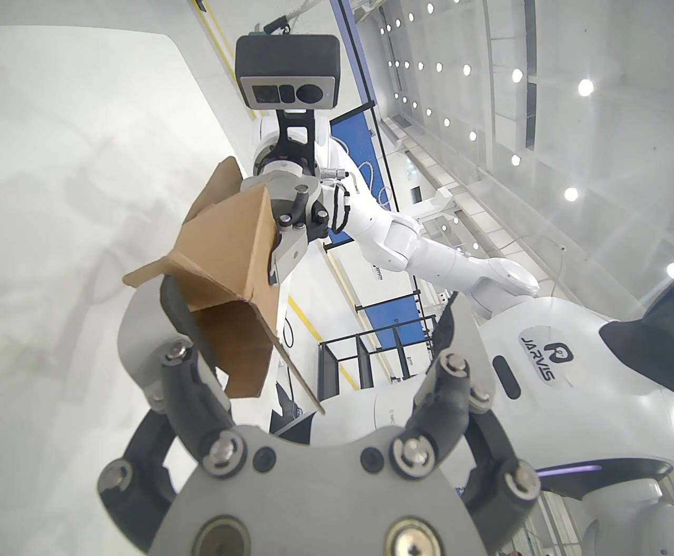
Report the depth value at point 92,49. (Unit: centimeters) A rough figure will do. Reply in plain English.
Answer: The z-distance from the camera to point 92,49 is 28 centimeters.
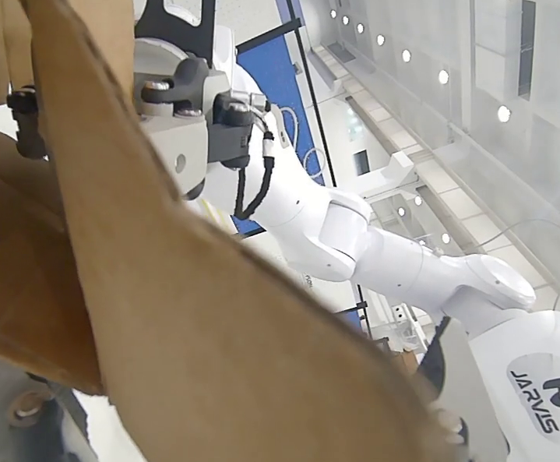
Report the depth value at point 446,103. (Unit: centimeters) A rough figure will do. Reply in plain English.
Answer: The z-distance from the camera to point 446,103 is 596 centimeters.
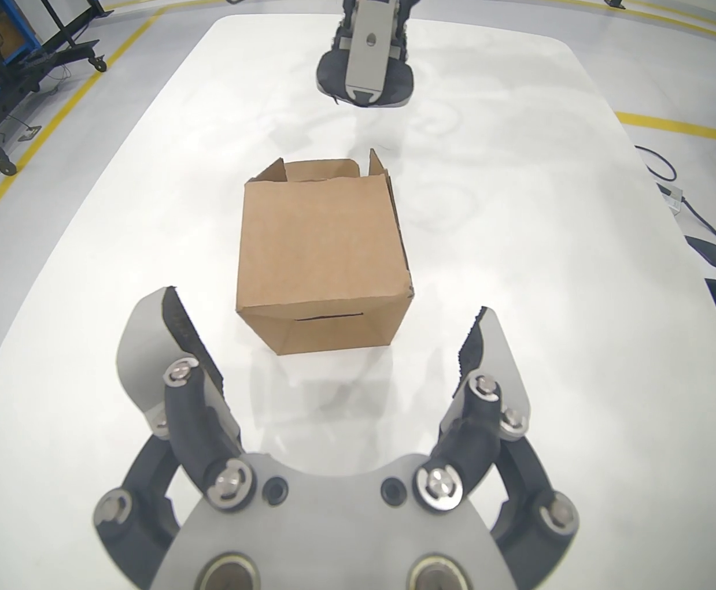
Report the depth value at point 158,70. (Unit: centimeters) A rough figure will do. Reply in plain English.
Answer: The z-distance from the camera to point 158,70 is 153 centimeters.
